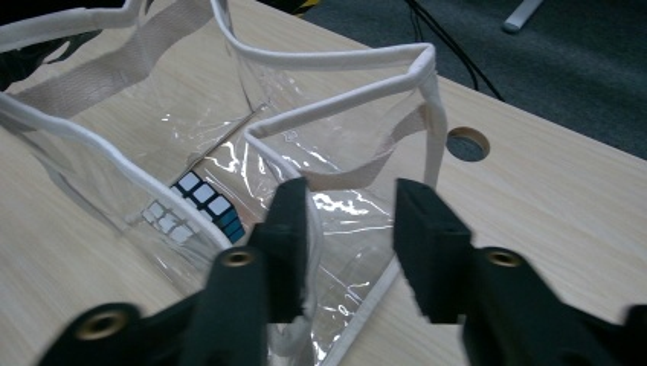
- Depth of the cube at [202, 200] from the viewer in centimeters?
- 28.4cm
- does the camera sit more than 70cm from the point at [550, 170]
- no
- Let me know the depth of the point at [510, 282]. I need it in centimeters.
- 6.0cm
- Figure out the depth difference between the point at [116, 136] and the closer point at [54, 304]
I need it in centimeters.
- 9.9cm
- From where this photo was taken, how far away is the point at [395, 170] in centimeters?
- 36.2cm
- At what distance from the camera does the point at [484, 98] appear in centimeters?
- 41.1cm
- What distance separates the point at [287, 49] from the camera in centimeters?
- 47.0cm
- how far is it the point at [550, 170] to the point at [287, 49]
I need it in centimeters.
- 36.2cm
